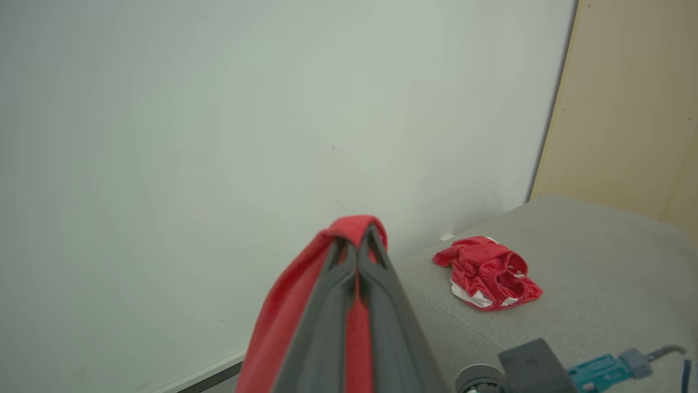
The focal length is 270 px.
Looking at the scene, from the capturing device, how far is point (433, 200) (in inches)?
41.61

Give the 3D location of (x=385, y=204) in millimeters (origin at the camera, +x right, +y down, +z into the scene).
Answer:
(120, -14, 901)

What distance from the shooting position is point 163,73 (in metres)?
0.456

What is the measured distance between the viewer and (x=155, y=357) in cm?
59.1

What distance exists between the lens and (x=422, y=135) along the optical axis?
2.958ft

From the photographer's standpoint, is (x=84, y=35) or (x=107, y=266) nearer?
(x=84, y=35)

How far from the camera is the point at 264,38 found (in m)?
0.533

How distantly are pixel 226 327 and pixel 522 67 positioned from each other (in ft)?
4.966

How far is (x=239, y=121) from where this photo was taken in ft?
1.821

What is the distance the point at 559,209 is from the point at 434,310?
2.260 feet

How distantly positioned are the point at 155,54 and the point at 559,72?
1831 millimetres

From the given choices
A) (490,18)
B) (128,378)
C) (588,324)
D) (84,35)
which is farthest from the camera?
(490,18)

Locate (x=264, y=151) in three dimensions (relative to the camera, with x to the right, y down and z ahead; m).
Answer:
(-0.195, -0.131, 0.606)

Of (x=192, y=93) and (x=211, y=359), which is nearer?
(x=192, y=93)

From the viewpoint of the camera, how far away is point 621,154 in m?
1.120

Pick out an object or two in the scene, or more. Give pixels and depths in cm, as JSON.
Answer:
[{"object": "grey seat", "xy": [600, 284], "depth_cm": 54.4}, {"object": "pale wall", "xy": [217, 137], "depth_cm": 54.0}]

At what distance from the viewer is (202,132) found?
520 millimetres

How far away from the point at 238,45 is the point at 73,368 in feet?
2.387
